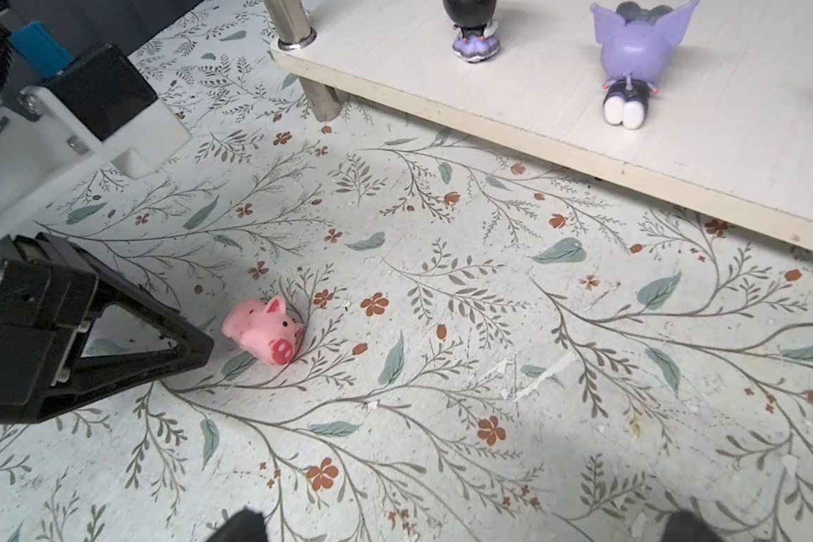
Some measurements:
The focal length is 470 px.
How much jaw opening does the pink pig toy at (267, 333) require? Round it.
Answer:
4 centimeters
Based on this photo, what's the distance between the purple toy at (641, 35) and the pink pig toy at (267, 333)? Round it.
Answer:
25 centimeters
